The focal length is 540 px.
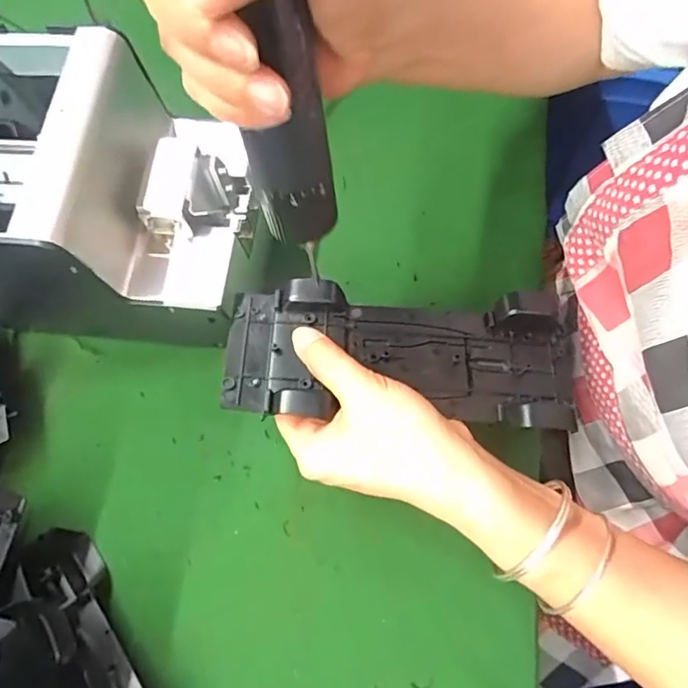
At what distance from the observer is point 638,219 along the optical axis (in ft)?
0.861

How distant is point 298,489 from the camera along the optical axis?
0.335 metres

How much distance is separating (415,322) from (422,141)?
15.3cm

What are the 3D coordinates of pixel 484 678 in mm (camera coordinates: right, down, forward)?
(78, 185, 296)

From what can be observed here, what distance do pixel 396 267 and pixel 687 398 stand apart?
198mm

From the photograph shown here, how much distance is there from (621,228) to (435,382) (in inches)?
4.86

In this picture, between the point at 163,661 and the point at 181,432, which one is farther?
the point at 181,432

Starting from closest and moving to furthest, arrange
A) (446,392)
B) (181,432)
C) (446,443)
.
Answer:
(446,443), (446,392), (181,432)

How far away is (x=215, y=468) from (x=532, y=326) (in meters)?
0.217

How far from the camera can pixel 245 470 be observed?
34.3 cm

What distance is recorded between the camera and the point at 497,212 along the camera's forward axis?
1.309 feet

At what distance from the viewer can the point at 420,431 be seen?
26.3 cm

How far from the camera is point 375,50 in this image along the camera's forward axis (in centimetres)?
21.7

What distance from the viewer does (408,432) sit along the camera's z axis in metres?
0.263

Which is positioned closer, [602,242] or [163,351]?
[602,242]

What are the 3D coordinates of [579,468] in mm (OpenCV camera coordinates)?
(170, 90, 387)

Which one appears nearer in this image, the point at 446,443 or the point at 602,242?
the point at 446,443

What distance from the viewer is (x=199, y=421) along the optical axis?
0.355 metres

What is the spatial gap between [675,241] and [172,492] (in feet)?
1.027

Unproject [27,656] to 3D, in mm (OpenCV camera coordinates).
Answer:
(-168, 167, 285)

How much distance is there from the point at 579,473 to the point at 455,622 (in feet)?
0.488

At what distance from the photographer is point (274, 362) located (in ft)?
0.962

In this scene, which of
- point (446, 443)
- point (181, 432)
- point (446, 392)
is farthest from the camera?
point (181, 432)
